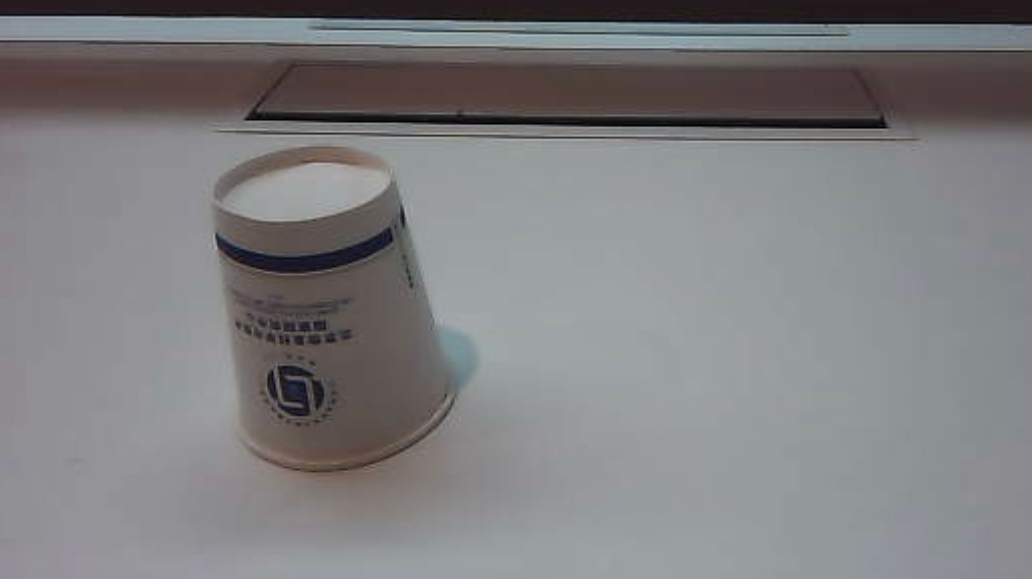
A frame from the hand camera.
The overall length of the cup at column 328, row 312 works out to 10.7 cm.
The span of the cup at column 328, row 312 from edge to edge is 6.2 cm.
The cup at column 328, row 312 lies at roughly 27.7 cm from the camera.
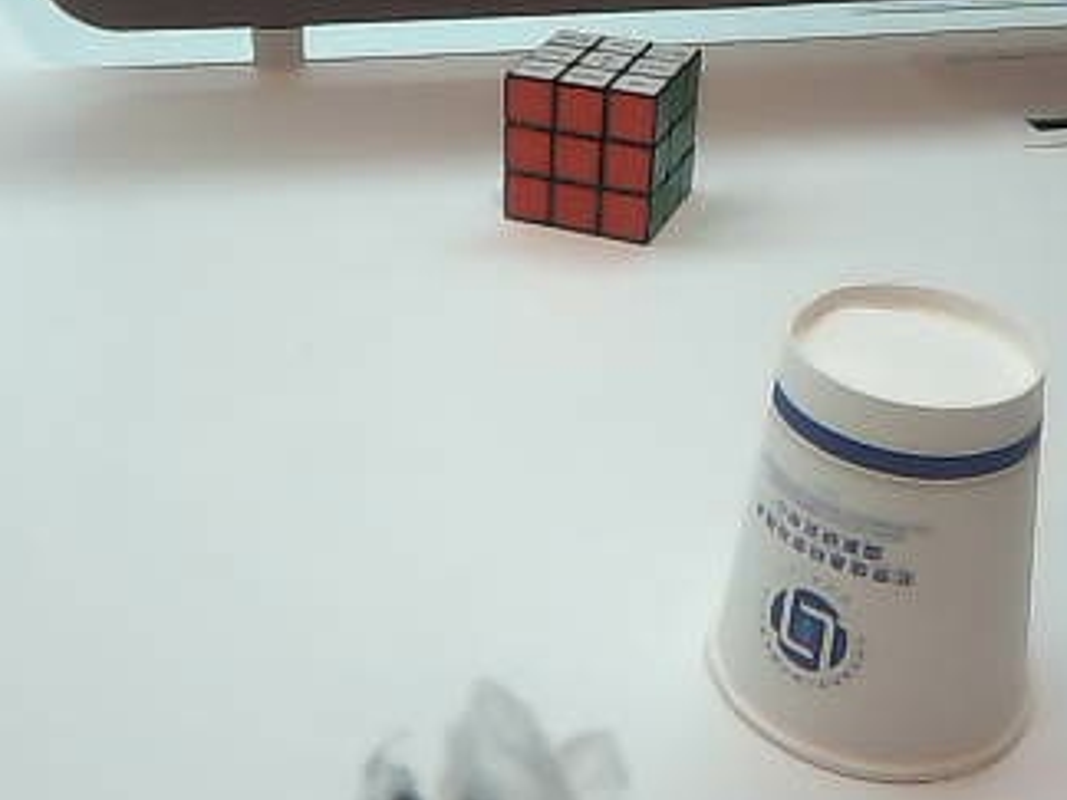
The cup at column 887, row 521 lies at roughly 29.1 cm from the camera.
